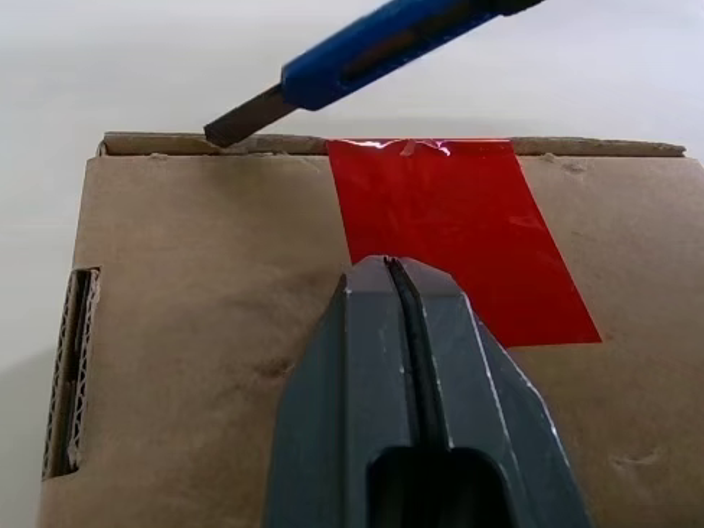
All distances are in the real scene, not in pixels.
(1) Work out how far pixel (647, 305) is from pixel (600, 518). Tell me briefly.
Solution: 46 mm
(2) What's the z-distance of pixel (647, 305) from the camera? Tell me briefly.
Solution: Roughly 115 mm.
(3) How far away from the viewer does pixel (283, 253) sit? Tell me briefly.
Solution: I'd say 107 mm.
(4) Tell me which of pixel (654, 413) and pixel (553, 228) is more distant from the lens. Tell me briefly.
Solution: Pixel (553, 228), it's more distant.
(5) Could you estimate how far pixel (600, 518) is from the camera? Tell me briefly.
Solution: 88 mm, roughly.
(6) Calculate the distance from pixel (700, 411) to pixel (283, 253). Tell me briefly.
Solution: Approximately 81 mm.
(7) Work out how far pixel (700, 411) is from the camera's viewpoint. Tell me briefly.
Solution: It's roughly 101 mm from the lens.
